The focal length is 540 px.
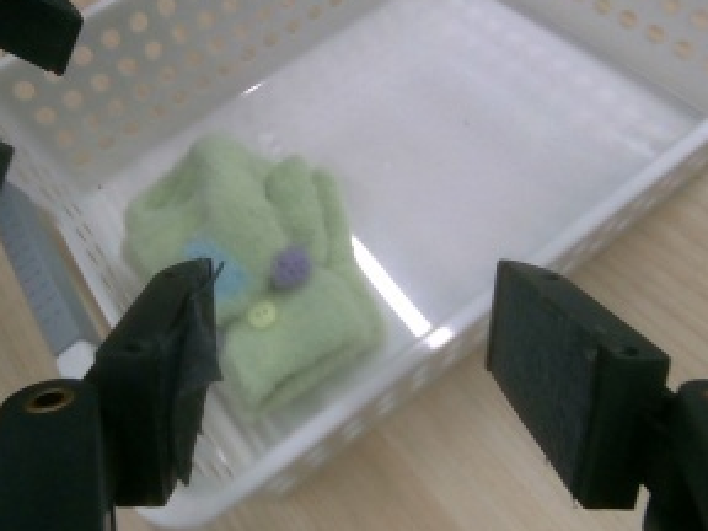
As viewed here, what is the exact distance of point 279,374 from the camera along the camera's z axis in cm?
19.0

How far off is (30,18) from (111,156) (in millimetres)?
129

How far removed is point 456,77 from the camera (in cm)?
29.2

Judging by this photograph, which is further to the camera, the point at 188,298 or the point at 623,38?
the point at 623,38

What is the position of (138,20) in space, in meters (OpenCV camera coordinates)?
(-0.101, -0.115, 0.241)

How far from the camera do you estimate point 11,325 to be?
9.80 inches

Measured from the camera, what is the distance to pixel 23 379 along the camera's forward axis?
0.771 feet

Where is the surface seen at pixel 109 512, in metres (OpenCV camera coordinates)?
(-0.024, 0.025, 0.051)

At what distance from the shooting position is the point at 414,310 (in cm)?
23.3

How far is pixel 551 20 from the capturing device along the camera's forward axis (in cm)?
30.1

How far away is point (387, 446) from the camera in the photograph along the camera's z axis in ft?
0.686

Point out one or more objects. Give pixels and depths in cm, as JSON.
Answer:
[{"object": "sock", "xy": [256, 274], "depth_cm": 19.5}]

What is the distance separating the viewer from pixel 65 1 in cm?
15.7

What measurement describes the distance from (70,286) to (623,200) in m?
0.171

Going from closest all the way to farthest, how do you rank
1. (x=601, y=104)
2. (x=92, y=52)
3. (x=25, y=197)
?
(x=25, y=197) → (x=92, y=52) → (x=601, y=104)

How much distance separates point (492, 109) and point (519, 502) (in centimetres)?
18.4

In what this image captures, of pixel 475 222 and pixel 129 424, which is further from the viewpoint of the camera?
pixel 475 222
